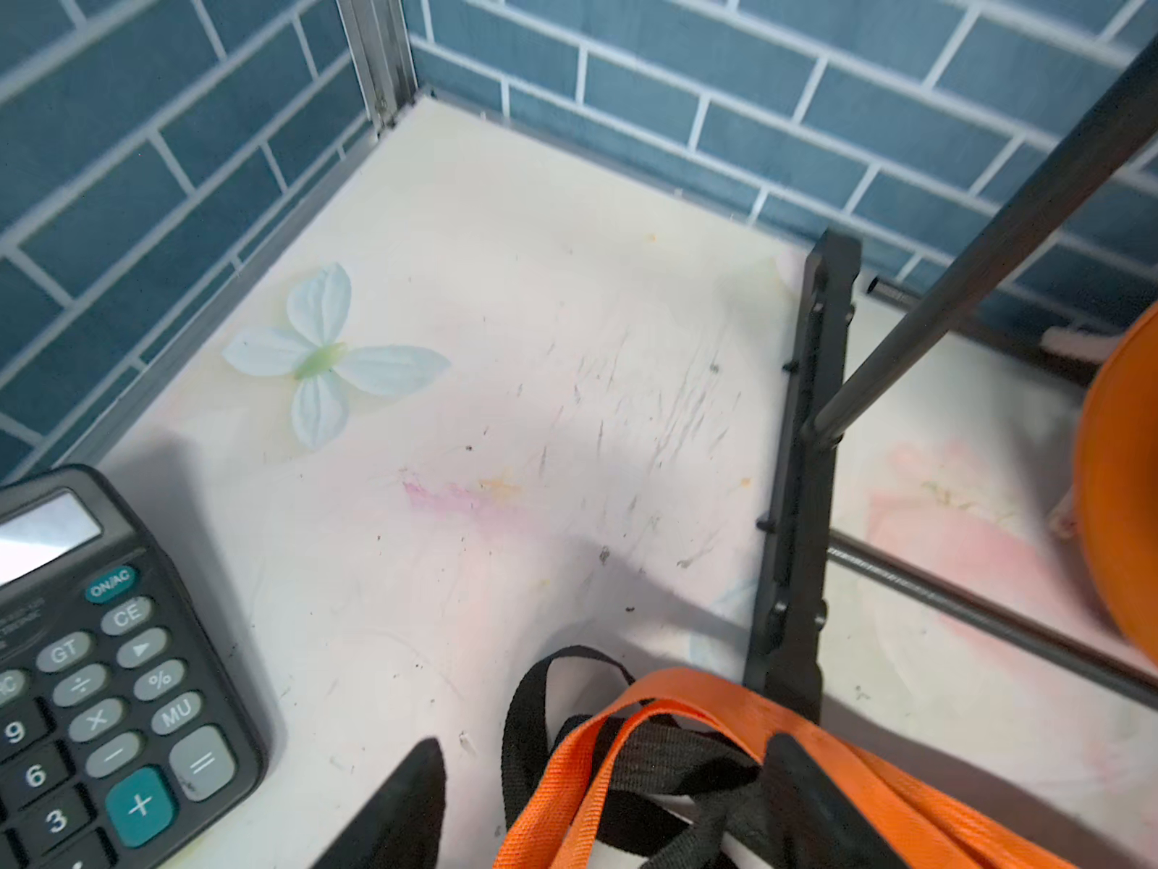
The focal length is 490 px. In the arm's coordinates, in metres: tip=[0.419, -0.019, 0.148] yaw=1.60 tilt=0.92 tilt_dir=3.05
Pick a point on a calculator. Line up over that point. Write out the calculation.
Calculator: at (60, 676)
Spot straight below the gripper: (554, 725)
Gap right in the image ≈ -0.187 m
Gap up in the image ≈ 0.016 m
Image right, in the arm's axes = (cos(yaw), sin(yaw)) = (cos(1.60), sin(1.60)) = (-0.029, 1.000)
Image up, in the arm's axes = (-sin(yaw), cos(yaw)) = (-1.000, -0.029)
Move = gap right * image right + gap up * image up = -0.187 * (-0.029, 1.000) + 0.016 * (-1.000, -0.029) = (-0.011, -0.187) m
Goal = tip + move = (0.419, -0.019) + (-0.011, -0.187) = (0.408, -0.206) m
Distance to move = sqrt((-0.011)^2 + (-0.187)^2) = 0.187 m
Lined up before the move (within 0.02 m)? 0.187 >= 0.02, so no
